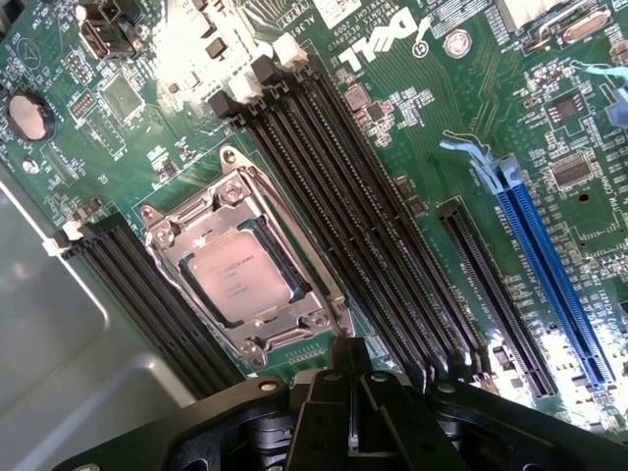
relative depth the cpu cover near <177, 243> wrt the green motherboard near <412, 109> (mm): 46
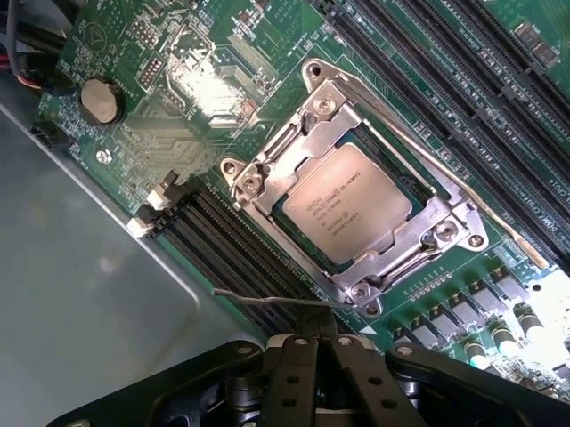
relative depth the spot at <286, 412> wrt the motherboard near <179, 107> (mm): -85
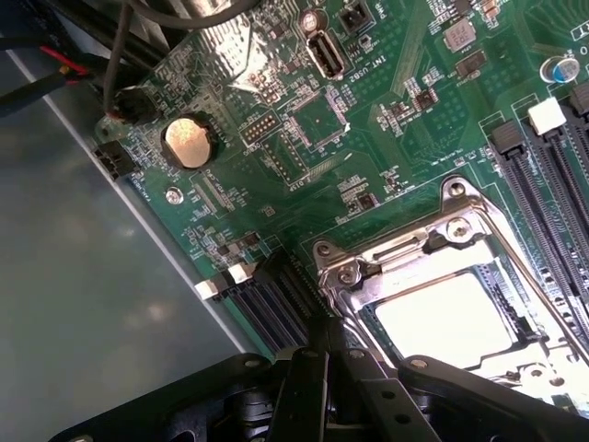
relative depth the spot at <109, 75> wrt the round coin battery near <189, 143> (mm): -29
